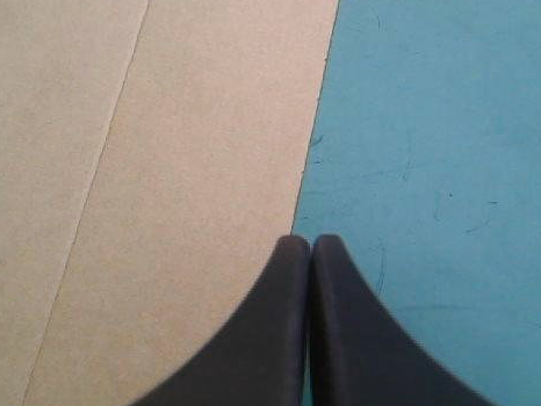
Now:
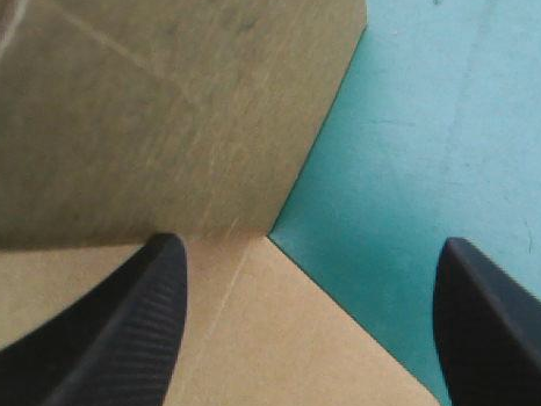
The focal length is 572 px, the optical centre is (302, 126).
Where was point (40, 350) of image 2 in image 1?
on the gripper
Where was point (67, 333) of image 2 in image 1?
on the gripper
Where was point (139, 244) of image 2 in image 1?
on the gripper
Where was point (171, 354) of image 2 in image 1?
on the gripper
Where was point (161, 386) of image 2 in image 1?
on the gripper
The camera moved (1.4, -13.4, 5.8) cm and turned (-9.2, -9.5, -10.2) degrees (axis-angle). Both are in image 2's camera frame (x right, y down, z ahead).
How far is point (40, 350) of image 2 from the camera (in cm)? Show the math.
Match in image 1: it moves with the camera, so can't triangulate
Depth ≈ 7.6 cm
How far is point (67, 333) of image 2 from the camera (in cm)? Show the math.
Match in image 1: it moves with the camera, so can't triangulate
Depth ≈ 8.1 cm
